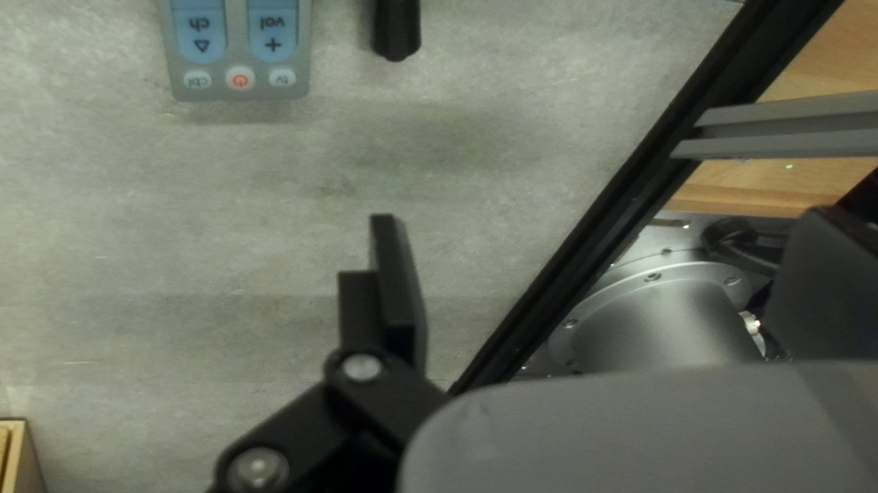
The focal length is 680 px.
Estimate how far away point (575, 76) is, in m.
0.272
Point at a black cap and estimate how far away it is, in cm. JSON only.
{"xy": [396, 10], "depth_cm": 22.1}
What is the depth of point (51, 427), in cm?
45.5
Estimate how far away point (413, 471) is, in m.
0.075
